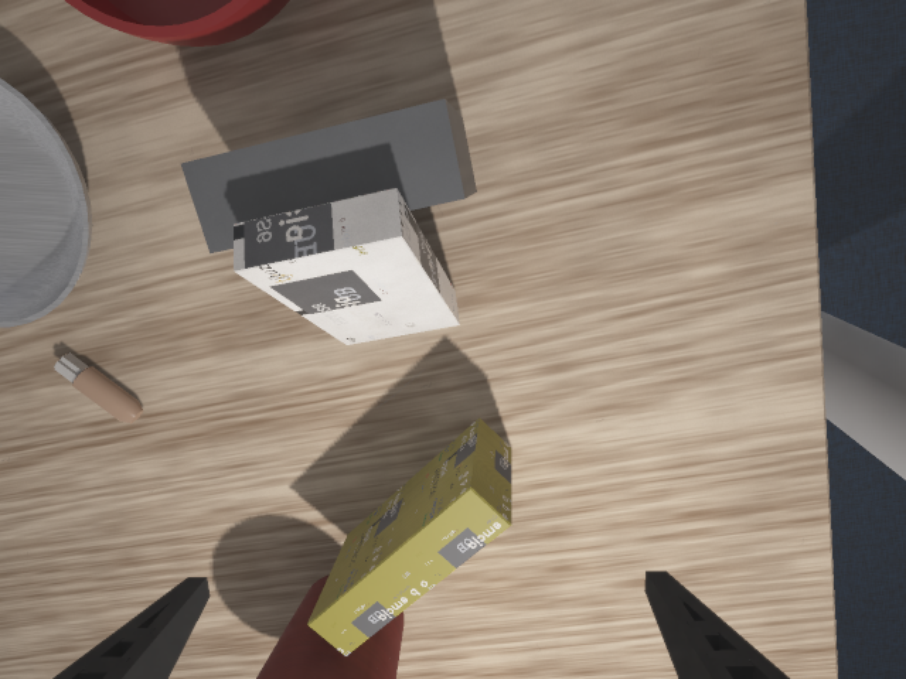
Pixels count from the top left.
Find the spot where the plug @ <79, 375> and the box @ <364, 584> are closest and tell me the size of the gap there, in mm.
154 mm.
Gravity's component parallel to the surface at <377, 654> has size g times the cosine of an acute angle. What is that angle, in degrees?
4 deg.
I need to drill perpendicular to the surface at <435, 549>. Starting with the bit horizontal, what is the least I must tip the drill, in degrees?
90 deg.
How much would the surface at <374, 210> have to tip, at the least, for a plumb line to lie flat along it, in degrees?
58 deg.
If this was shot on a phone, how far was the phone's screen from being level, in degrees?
18 deg.
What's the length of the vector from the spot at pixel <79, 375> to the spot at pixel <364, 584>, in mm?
219 mm.
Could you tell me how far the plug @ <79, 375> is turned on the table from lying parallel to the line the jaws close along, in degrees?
41 deg.
